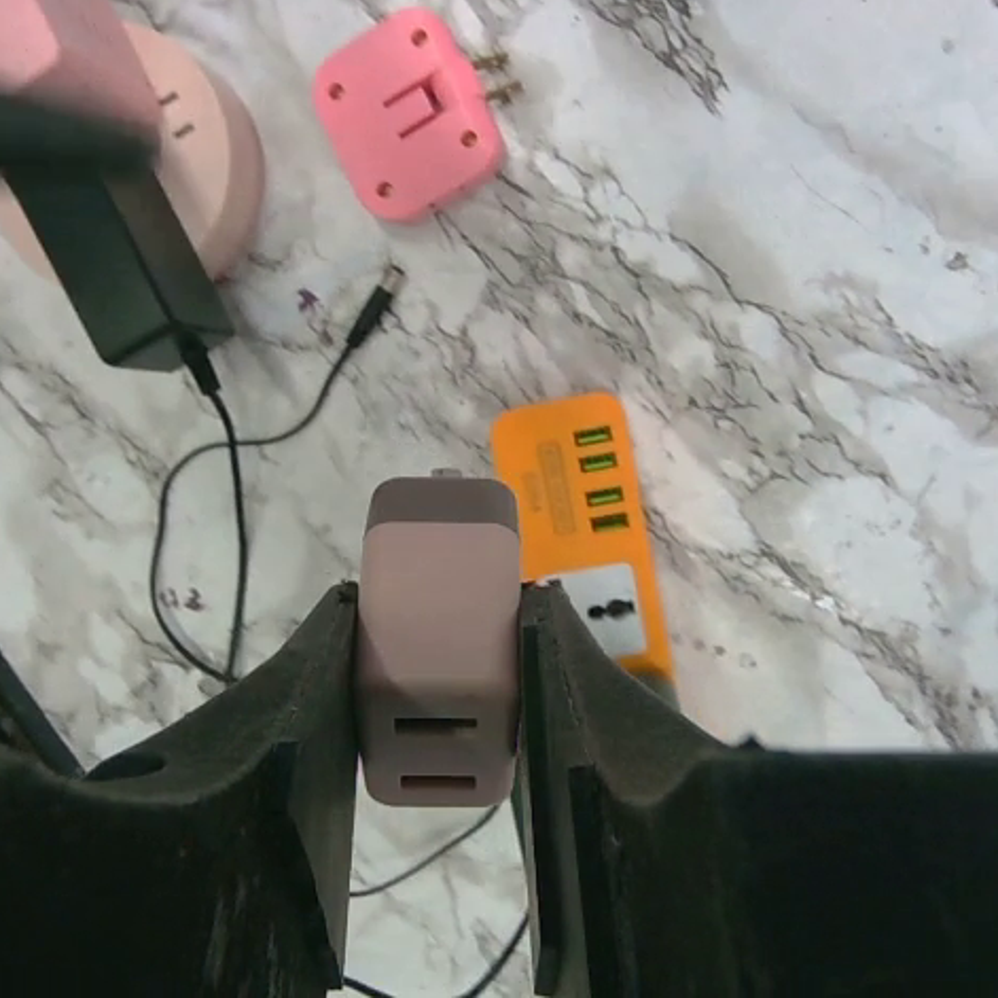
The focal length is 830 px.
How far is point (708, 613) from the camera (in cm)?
32.7
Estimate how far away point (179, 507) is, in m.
0.351
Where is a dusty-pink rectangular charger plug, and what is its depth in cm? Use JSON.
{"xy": [439, 594], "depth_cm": 13.2}
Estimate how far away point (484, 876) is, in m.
0.354
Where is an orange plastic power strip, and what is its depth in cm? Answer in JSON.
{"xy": [562, 452], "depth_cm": 29.6}
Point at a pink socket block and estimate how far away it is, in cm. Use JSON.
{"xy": [403, 107], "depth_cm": 30.1}
